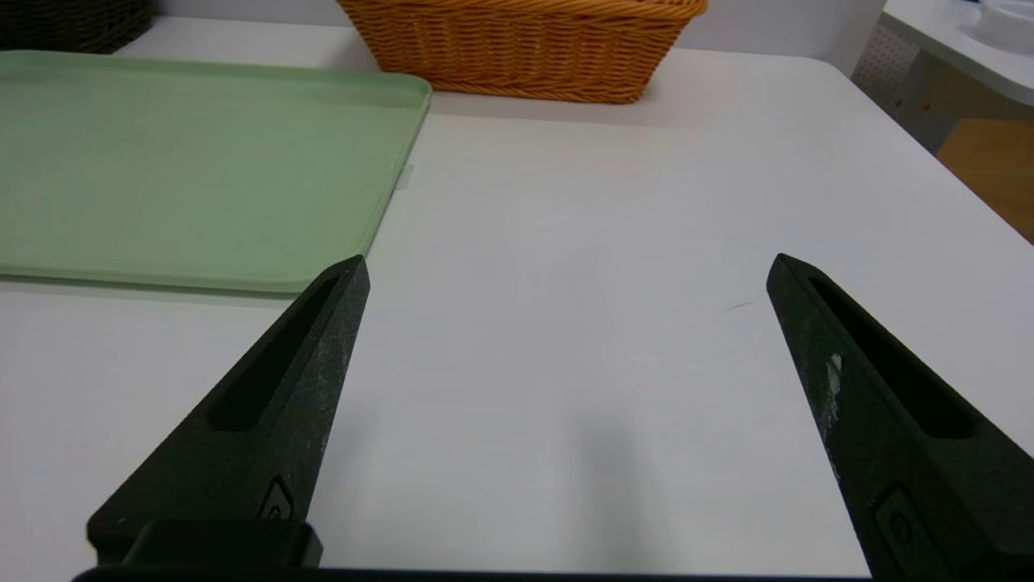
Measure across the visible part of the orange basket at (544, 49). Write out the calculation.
Physical span ≈ 23.9 cm
Edge pixels: (371, 51), (666, 51)
Span in pixels = 666 - 371 = 295 px
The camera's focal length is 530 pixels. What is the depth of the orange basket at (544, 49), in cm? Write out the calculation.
Distance = focal length · physical span / span in pixels = 530 · 23.9 / 295 = 42.9 cm
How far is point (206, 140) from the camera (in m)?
0.371
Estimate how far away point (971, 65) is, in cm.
59.4
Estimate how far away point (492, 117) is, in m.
0.422
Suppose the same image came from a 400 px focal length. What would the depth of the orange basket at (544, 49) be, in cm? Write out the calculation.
Distance = focal length · physical span / span in pixels = 400 · 23.9 / 295 = 32.4 cm
